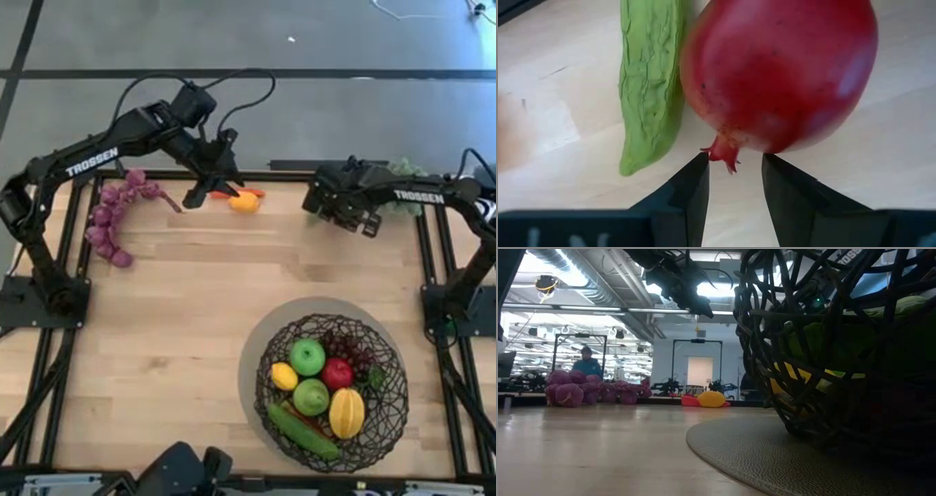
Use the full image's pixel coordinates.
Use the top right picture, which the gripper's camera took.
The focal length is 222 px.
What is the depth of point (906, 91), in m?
0.13
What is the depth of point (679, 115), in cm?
13.8
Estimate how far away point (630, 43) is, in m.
0.12
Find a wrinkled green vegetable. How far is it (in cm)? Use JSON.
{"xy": [652, 75], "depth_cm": 12.1}
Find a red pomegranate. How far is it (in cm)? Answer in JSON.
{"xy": [782, 68], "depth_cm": 7.5}
